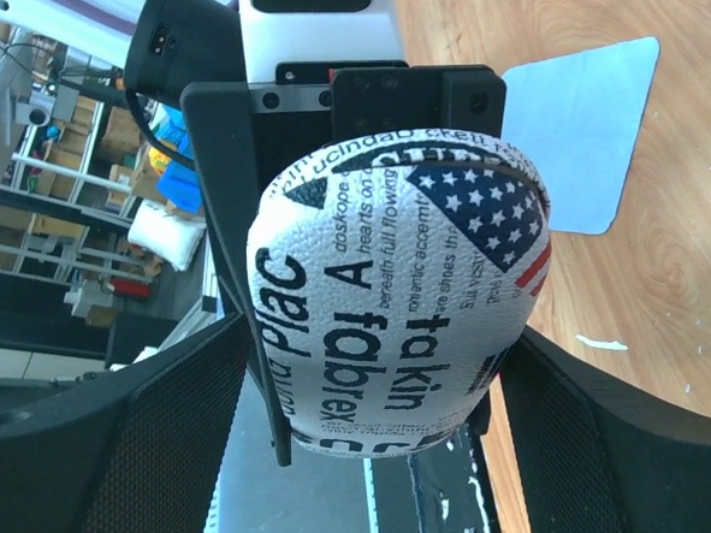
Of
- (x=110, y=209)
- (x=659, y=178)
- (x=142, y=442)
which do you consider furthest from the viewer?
(x=110, y=209)

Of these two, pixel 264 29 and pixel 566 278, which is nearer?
pixel 264 29

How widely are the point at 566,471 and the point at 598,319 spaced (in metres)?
0.244

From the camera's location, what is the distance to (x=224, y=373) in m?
0.130

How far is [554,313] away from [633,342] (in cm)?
5.8

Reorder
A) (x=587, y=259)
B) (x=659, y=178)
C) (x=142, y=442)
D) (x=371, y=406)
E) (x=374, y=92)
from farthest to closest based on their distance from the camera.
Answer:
(x=587, y=259) > (x=659, y=178) > (x=374, y=92) > (x=371, y=406) > (x=142, y=442)

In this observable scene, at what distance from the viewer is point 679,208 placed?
28.0 cm

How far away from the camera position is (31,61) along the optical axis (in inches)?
35.44

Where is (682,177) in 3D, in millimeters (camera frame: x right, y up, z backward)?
(188, 51, -282)

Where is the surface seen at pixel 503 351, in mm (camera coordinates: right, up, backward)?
(33, -19, -113)

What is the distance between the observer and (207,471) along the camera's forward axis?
121 millimetres

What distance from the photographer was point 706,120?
27.8 centimetres

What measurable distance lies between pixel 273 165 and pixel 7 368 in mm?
4539

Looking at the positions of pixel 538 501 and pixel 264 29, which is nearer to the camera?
pixel 538 501

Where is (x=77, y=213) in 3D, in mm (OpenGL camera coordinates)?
(-2236, 430, -4317)

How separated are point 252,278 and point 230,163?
79 millimetres

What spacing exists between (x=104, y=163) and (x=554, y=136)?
14.852 ft

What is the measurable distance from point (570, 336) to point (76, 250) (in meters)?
4.819

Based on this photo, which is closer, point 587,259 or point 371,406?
point 371,406

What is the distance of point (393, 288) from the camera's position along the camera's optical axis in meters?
0.093

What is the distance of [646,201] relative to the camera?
29.8cm

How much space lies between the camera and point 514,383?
12.5 centimetres

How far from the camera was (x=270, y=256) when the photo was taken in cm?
9.1
